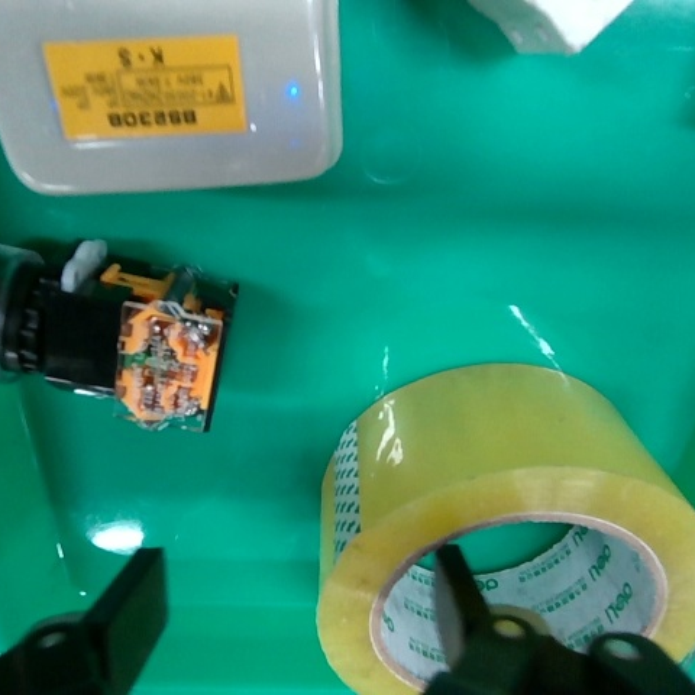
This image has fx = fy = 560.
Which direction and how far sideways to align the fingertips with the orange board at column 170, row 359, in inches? left 1.2
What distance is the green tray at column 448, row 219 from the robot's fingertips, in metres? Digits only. 0.107
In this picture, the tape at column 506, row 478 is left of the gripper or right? right
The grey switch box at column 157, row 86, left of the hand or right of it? left
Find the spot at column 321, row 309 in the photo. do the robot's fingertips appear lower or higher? lower
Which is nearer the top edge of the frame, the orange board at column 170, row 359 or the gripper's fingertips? the orange board at column 170, row 359
